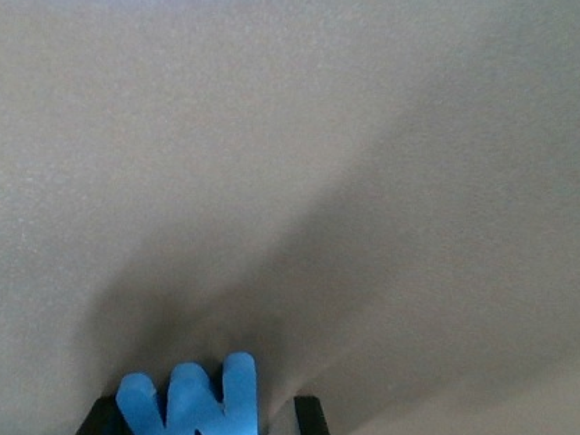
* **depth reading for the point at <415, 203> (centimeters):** 14.4
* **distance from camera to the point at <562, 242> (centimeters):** 15.0
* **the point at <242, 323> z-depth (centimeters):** 14.7
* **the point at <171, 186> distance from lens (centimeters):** 13.7
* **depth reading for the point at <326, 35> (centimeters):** 13.2
